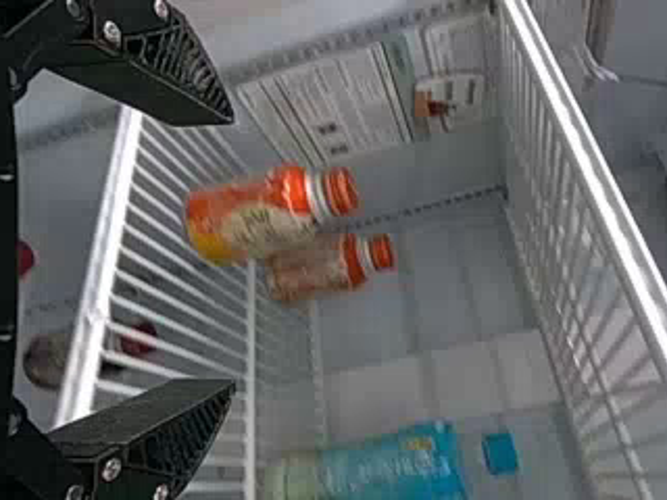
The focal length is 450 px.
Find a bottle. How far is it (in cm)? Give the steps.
Location: (255, 217)
Endpoints: (191, 235), (355, 188)
Span in pixels = √((355 − 191)² + (235 − 188)²) = 171 px
Real span ≈ 13.1 cm
Distance from the camera = focal length × real span / span in pixels = 450 × 13.1 / 171 = 34.5 cm
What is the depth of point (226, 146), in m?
0.451
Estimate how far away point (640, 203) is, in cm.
57.3
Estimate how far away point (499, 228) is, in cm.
61.3
